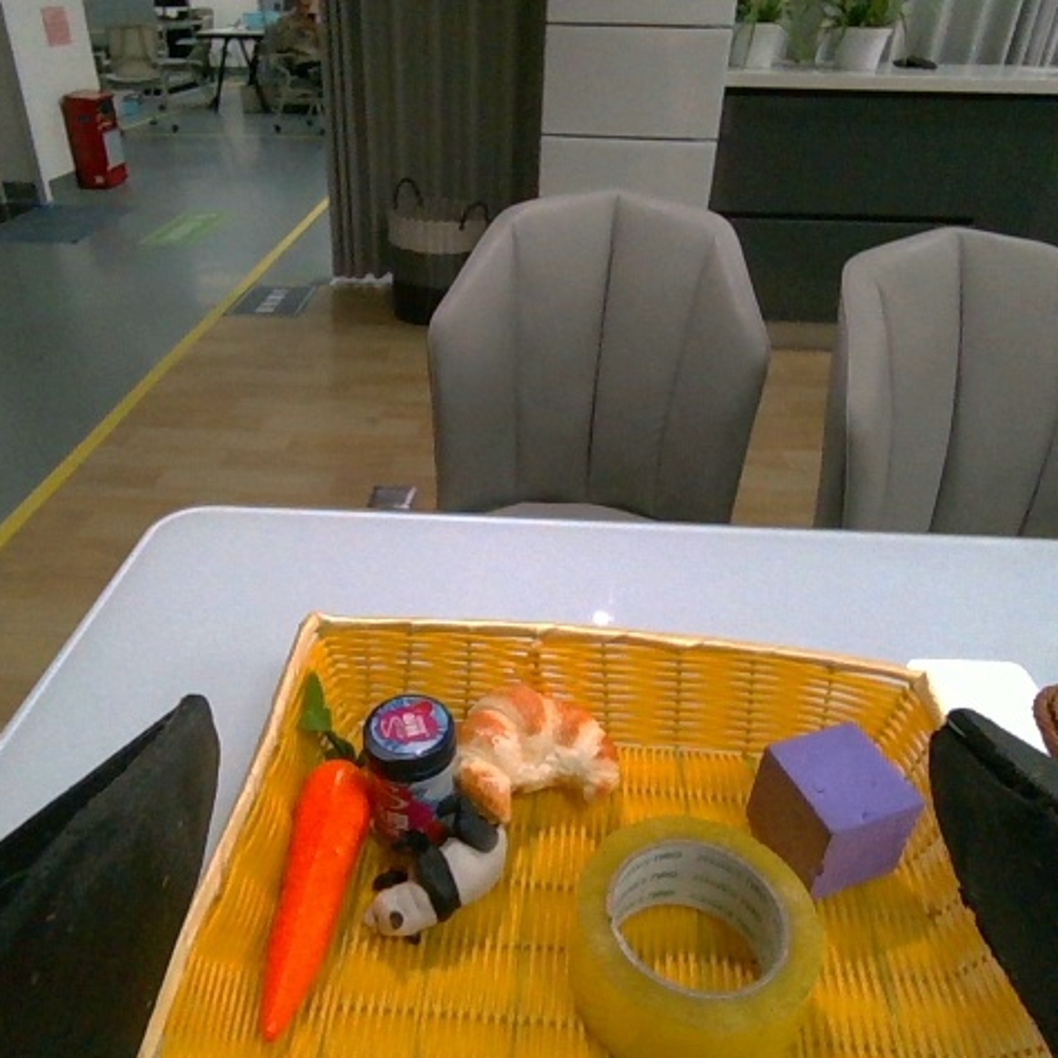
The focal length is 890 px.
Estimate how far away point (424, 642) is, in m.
0.54
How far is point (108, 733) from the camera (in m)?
0.57
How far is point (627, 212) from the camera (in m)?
1.02
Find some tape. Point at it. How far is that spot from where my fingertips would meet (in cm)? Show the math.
Where the fingertips would meet: pixel (562, 733), depth ≈ 10.2 cm
Tape: pixel (664, 1014), depth ≈ 35.7 cm
Ahead = object depth - fingertip depth = 35.7 - 10.2 = 25.5 cm
Right of the fingertips ≈ 6.4 cm
Down from the fingertips ≈ 16.8 cm
Distance = sqrt(ahead^2 + right^2 + down^2) = sqrt(25.5^2 + 6.4^2 + 16.8^2) = 31.2 cm
